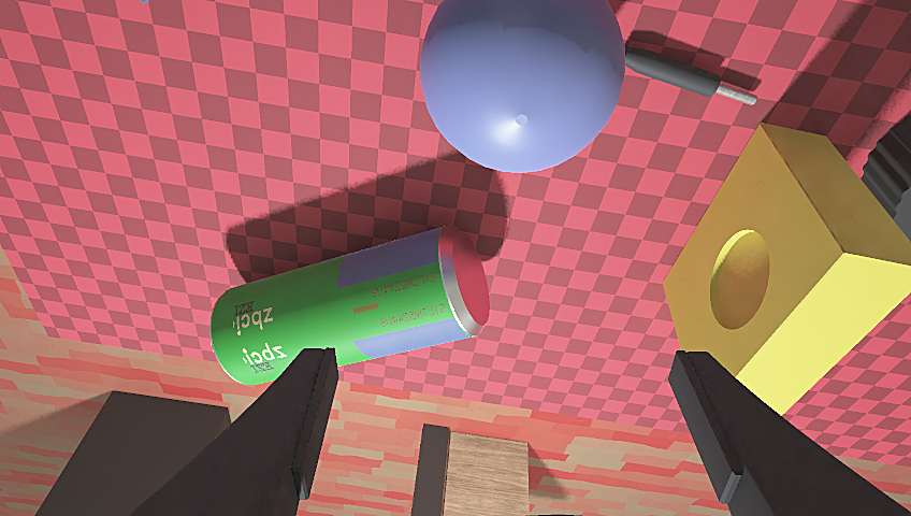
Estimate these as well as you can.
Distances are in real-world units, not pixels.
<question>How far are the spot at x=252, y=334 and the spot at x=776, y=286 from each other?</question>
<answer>22.3 centimetres</answer>
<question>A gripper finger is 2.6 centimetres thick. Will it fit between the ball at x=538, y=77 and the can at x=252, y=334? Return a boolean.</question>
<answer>true</answer>
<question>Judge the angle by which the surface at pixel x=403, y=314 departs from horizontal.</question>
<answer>23 degrees</answer>
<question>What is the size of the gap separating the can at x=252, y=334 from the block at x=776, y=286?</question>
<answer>8.8 centimetres</answer>
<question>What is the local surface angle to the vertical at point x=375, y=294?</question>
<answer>41 degrees</answer>
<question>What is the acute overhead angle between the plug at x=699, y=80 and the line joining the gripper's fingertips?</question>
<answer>17 degrees</answer>
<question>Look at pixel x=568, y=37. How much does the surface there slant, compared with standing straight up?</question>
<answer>42 degrees</answer>
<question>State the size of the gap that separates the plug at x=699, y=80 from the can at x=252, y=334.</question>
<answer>9.8 centimetres</answer>
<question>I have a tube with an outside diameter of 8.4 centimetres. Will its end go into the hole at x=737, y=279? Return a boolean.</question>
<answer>false</answer>
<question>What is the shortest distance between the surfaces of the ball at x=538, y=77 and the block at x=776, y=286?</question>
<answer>7.1 centimetres</answer>
